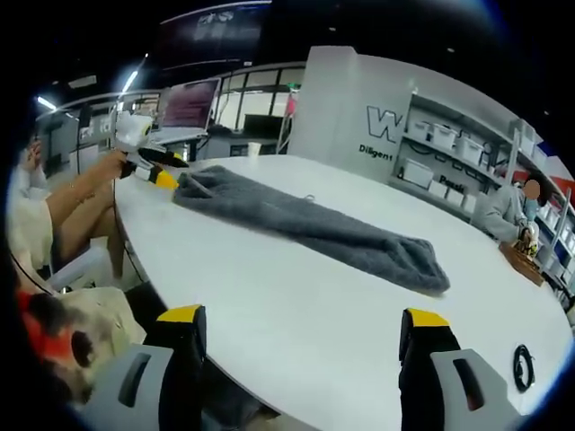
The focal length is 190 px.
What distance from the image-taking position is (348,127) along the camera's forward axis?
2477mm

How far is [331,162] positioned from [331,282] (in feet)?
9.086

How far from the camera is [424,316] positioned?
0.081 meters

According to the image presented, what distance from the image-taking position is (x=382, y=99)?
2095 millimetres

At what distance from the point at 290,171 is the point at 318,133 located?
87.02 inches

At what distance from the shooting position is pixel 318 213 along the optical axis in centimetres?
43.2

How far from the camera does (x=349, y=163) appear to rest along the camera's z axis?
2671 mm

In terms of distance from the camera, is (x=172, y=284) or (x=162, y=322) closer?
(x=162, y=322)

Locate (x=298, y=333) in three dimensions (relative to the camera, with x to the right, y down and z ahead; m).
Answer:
(0.002, 0.113, 0.172)

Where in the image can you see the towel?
(315, 228)

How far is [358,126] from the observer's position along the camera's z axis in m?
2.408

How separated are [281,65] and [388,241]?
420.7 cm

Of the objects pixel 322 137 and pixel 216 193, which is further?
pixel 322 137

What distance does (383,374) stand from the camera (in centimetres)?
13.1

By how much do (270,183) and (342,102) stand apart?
2538 millimetres

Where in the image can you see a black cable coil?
[522, 366]

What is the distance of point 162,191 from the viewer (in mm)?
403

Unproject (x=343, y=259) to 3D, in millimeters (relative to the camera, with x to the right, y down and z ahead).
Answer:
(77, 60, 305)

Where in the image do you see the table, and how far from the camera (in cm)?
[296, 314], 19.5 cm
